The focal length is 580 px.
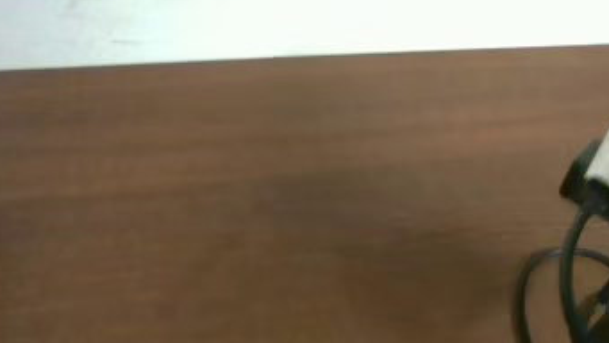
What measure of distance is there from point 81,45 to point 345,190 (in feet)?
0.910

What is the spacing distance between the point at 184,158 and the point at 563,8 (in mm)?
419

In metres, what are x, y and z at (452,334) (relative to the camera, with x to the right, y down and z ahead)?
(0.110, 0.121, 0.413)

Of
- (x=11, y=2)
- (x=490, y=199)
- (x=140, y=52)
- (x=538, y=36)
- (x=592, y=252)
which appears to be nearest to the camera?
(x=592, y=252)

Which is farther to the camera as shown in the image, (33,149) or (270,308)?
(33,149)

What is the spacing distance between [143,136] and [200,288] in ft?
0.526

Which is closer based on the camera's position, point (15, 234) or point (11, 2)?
point (15, 234)

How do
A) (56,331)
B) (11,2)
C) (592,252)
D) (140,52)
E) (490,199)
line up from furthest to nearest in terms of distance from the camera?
(140,52)
(11,2)
(490,199)
(592,252)
(56,331)

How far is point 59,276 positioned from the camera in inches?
17.35

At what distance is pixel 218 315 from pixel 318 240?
0.097 meters

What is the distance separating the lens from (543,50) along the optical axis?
0.631 meters

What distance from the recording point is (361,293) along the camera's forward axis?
0.433m

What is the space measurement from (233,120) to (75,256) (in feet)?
0.580

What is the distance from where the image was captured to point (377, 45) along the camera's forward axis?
609 millimetres

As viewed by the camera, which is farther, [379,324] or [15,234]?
[15,234]

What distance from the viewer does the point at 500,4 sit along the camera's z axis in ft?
1.927

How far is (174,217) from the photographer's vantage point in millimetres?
475

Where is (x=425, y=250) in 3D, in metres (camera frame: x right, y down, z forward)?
(0.099, 0.064, 0.459)

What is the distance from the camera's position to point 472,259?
1.493ft

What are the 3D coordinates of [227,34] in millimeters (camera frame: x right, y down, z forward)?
(-70, -129, 576)

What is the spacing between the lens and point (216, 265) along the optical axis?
448mm

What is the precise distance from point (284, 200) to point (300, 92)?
0.132 m

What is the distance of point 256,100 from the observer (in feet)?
1.838
